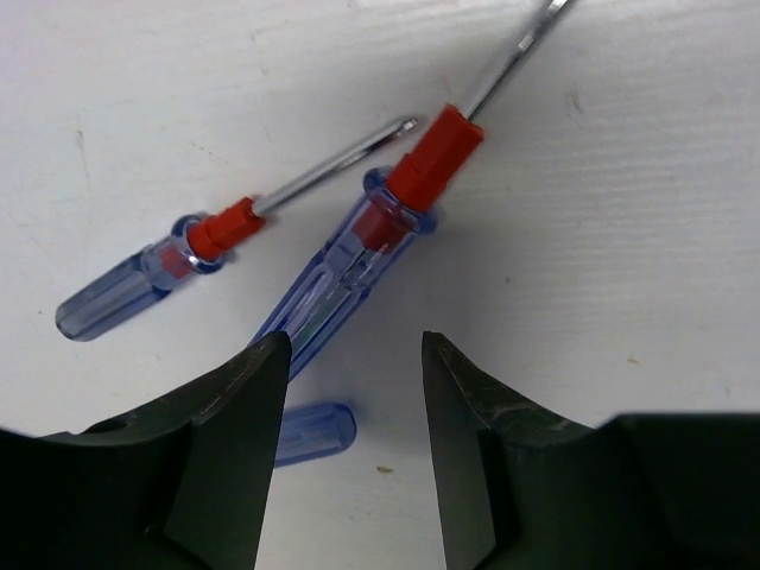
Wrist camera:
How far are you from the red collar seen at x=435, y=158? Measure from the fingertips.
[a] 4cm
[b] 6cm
b
